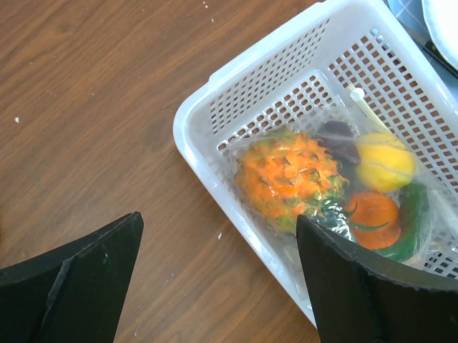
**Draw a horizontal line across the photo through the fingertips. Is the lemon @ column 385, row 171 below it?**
No.

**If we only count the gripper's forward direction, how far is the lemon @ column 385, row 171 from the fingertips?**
0.131 m.

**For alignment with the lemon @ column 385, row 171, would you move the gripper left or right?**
Right.

